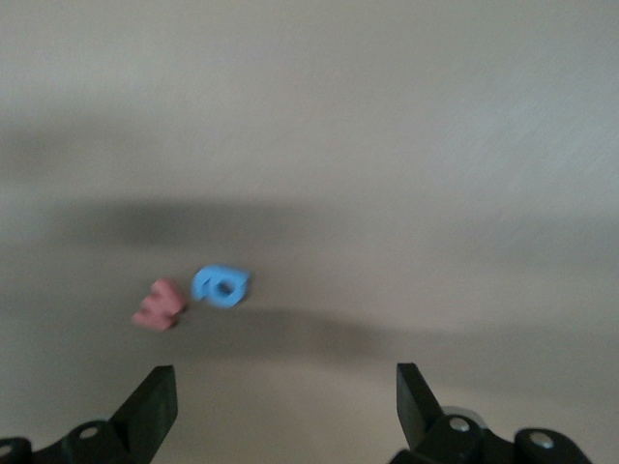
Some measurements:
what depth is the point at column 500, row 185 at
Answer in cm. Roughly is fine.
Depth: 22 cm.

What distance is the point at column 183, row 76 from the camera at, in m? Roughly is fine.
Roughly 0.23 m from the viewpoint.

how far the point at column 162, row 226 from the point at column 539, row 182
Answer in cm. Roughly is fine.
Looks like 23 cm.

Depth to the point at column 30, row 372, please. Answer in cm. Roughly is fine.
I'd say 27 cm.

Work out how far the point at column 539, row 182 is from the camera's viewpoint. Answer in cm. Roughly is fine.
It's 21 cm away.

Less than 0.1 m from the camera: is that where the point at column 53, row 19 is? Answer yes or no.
No

